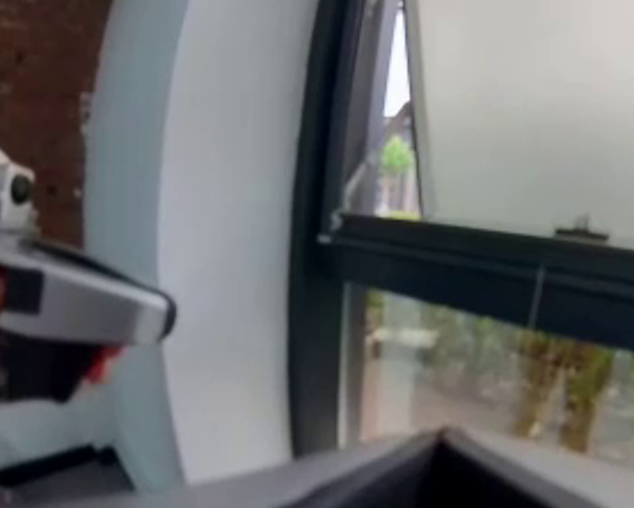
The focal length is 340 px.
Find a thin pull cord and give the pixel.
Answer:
(536,294)

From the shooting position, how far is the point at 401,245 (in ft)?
1.734

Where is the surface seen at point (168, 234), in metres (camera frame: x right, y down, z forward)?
(-0.224, -0.029, 0.534)

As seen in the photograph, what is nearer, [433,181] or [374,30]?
[374,30]

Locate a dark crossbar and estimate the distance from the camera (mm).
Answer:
(591, 291), 315 mm

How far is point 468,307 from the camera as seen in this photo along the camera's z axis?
1.485 ft

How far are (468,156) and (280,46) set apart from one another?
0.460 m

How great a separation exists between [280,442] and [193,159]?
60.2 centimetres

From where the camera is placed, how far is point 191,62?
0.504 m

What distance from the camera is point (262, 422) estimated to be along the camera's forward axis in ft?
2.301

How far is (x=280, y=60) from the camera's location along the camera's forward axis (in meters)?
0.604

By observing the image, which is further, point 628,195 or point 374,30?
point 374,30

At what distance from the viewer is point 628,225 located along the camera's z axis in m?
0.488

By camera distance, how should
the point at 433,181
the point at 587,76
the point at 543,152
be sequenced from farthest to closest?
1. the point at 433,181
2. the point at 543,152
3. the point at 587,76

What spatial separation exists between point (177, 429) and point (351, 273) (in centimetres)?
40.6

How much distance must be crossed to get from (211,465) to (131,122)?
63.0 centimetres

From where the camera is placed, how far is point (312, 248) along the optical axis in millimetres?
680

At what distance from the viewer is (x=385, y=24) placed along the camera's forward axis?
0.688 meters

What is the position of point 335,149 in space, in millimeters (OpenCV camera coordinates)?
(28, -191, 632)
